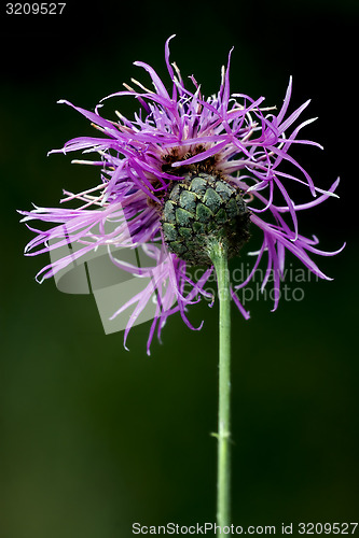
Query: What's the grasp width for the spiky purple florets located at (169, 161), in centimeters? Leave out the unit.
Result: 5.1
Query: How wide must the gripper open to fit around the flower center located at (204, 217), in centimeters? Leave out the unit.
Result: 1.5
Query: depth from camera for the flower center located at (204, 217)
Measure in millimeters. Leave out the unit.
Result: 156
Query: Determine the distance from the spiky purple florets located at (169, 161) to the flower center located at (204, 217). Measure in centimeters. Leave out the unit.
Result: 1.3
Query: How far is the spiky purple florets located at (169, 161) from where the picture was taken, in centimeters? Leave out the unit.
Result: 16.3
